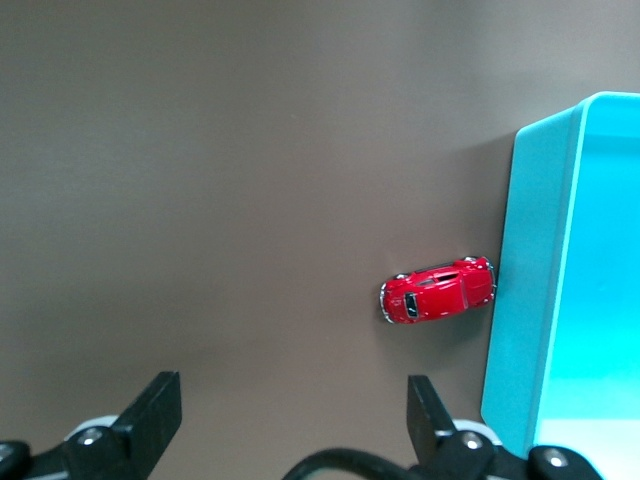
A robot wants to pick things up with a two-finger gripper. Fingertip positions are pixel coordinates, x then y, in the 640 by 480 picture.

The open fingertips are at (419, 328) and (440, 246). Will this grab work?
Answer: Yes

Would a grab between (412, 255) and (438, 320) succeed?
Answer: Yes

